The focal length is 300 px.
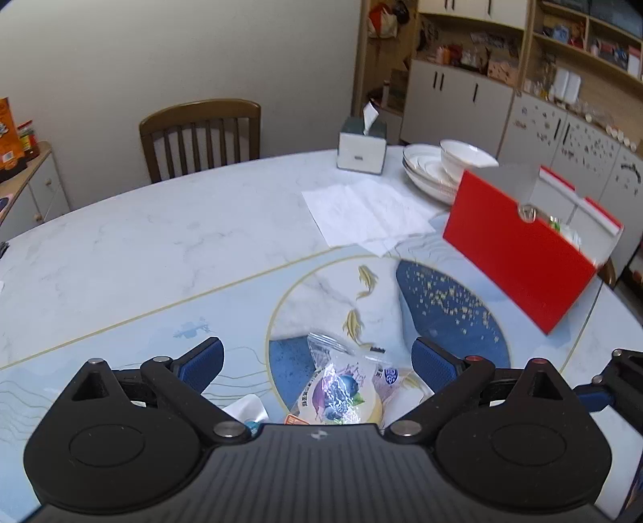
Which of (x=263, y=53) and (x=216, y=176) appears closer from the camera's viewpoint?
(x=216, y=176)

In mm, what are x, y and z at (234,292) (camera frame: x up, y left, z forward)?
(-25, 87, 306)

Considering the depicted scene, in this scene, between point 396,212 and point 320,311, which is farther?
point 396,212

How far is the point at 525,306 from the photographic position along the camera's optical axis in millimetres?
302

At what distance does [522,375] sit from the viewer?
76mm

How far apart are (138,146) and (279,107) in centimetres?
58.7

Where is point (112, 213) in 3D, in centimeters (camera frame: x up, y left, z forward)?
(9.1, 34.0, 40.7)

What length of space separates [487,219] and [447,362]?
29.1 centimetres

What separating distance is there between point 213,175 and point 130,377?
18.98 inches

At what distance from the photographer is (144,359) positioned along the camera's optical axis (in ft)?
0.77

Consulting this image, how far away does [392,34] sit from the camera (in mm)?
2243

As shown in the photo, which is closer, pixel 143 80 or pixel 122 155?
pixel 143 80

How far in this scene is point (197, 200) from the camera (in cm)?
44.0

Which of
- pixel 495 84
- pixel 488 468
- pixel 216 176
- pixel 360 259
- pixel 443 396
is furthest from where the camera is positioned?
pixel 495 84

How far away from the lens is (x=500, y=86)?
4.987 feet

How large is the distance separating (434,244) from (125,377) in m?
0.39

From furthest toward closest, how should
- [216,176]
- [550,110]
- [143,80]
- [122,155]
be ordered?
[550,110], [122,155], [143,80], [216,176]

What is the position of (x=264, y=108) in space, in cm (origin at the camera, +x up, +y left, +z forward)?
(64.5, 21.7, 108.5)

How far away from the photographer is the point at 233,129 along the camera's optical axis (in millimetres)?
1023

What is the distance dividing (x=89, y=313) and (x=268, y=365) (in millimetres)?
217

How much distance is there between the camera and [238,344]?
26.1cm

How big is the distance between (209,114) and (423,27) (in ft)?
7.26

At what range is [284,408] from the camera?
219 mm
